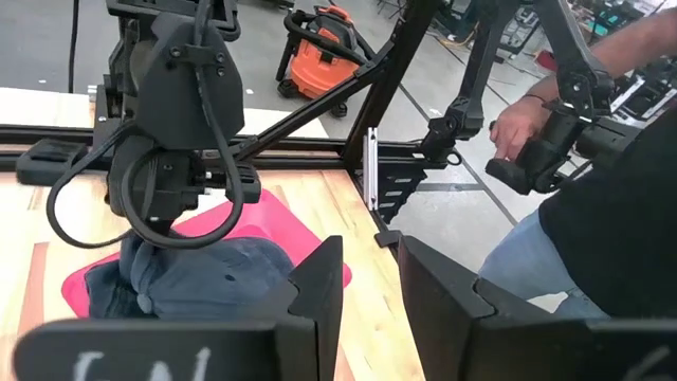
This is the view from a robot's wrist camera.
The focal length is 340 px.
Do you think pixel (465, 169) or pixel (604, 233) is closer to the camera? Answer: pixel (604, 233)
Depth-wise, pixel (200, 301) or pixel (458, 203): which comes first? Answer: pixel (200, 301)
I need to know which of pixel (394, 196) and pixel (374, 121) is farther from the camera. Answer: pixel (394, 196)
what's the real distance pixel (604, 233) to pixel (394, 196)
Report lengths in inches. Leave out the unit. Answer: 16.5
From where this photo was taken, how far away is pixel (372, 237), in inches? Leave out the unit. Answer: 23.4
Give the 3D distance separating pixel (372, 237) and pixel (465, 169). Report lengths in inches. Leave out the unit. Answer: 90.4
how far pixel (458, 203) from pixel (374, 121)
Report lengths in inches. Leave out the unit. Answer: 72.7
